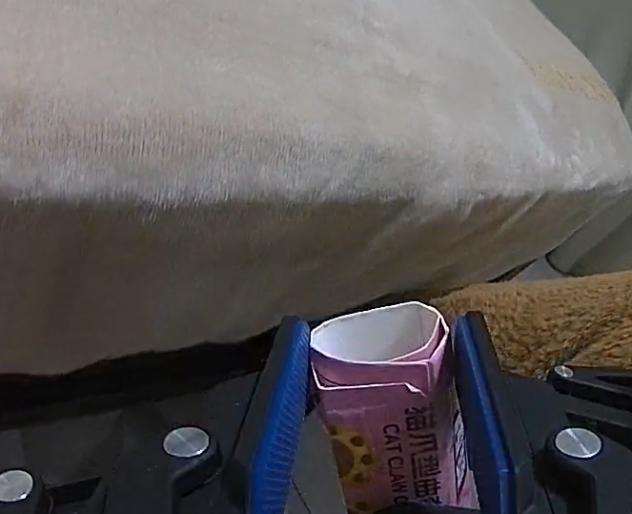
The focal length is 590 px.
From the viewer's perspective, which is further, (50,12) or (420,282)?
(420,282)

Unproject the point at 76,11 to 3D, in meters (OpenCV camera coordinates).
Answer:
(-0.098, -0.093, 0.206)

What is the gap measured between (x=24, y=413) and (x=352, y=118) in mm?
450

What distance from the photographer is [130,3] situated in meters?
0.226

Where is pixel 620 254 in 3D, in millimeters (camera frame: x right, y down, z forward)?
(841, 7, 1490)

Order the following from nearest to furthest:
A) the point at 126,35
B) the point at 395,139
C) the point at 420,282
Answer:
the point at 126,35, the point at 395,139, the point at 420,282

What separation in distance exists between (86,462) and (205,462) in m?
0.562

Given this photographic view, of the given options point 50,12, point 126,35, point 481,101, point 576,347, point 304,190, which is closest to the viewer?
point 50,12

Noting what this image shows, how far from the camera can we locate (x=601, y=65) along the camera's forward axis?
125.9 centimetres

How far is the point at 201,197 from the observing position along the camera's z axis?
0.241m

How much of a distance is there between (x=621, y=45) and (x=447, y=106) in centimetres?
112.4

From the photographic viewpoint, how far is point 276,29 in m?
0.290

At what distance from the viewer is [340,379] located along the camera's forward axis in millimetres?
114

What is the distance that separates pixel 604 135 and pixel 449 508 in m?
0.634

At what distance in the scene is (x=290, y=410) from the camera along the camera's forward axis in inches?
3.98

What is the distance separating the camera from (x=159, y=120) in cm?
22.3

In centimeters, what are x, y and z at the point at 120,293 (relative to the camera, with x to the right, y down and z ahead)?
(-8.9, 1.8, 25.9)

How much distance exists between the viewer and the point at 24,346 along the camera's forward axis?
10.23 inches

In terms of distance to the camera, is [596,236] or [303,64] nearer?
[303,64]

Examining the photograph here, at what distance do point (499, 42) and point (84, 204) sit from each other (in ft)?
1.575

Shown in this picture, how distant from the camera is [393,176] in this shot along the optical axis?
0.333 m

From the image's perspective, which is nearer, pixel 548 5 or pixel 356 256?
pixel 356 256

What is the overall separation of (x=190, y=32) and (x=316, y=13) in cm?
10.6
